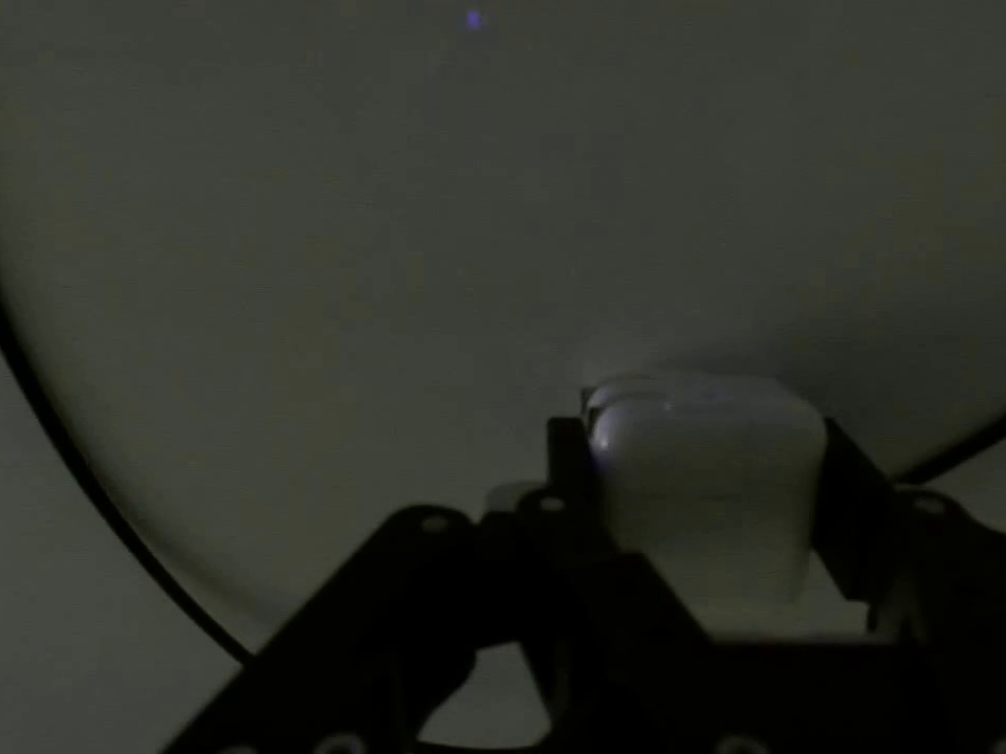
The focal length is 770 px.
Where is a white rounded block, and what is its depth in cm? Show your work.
Location: (709, 493)
Edge pixels: (602, 497), (815, 509)
Span in pixels = √((815 − 602)² + (509 − 497)²) = 213 px
True span ≈ 4.1 cm
Distance from the camera = focal length × true span ÷ span in pixels = 770 × 4.1 ÷ 213 = 14.8 cm
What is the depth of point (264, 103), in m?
0.16
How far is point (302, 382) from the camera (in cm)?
18.4
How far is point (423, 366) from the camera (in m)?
0.18
